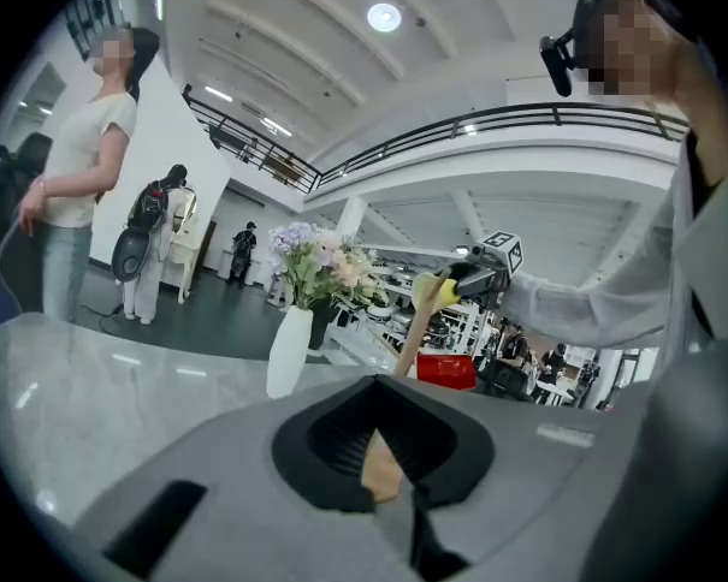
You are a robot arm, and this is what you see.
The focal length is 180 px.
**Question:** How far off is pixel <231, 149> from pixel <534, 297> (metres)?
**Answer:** About 5.65 metres, straight-line.

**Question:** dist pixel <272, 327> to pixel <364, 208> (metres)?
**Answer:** approx 2.38 metres

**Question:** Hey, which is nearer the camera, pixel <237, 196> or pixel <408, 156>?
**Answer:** I'd say pixel <408, 156>.

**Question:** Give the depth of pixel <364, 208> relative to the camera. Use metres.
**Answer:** Depth: 2.76 metres.

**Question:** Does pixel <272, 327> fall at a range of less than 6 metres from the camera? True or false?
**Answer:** True

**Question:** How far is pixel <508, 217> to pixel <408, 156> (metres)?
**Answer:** It comes to 1.61 metres.

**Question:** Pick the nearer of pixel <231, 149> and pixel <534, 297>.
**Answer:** Should be pixel <534, 297>.

